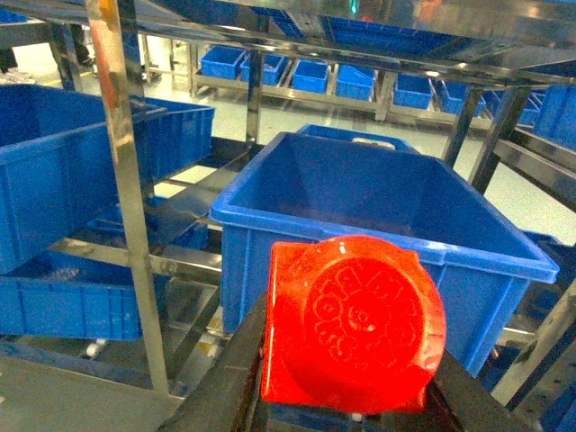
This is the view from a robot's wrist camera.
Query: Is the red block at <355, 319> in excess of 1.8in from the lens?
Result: Yes.
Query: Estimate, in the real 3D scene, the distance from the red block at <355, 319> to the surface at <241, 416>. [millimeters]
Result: My estimate is 26mm.
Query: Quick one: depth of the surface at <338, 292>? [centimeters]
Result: Depth: 6.6cm.
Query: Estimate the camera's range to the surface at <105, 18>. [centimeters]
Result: Roughly 40.2cm.
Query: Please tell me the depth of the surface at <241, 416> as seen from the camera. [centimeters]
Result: Around 6.2cm.
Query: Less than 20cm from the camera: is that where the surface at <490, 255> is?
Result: No.
